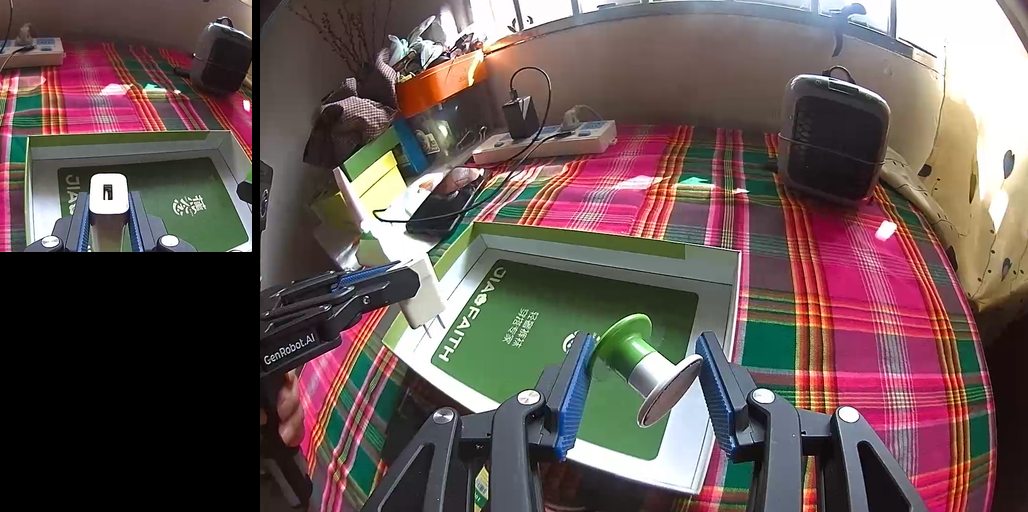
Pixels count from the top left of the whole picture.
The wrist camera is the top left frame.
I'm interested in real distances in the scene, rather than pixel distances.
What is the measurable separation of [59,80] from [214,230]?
29.4 centimetres

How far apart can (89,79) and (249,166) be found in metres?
0.268

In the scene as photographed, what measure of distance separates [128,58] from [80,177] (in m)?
0.311

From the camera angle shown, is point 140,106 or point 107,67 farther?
point 107,67

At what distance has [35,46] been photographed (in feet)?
1.160

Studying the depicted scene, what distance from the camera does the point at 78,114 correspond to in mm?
278

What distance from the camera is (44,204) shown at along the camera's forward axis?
17.8cm

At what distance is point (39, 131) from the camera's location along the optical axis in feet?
0.797

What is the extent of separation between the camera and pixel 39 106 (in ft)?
0.885

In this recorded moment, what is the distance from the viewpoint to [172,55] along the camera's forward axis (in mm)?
518

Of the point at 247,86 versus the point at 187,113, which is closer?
the point at 187,113

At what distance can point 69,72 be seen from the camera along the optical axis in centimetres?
35.3

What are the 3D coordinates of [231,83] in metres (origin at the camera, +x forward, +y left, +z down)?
(0.400, -0.209, -0.086)

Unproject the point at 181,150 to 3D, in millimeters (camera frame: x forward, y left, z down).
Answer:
(262, -67, 29)

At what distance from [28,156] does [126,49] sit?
374 millimetres

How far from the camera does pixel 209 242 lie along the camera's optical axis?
18.7 centimetres

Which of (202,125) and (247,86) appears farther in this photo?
(247,86)
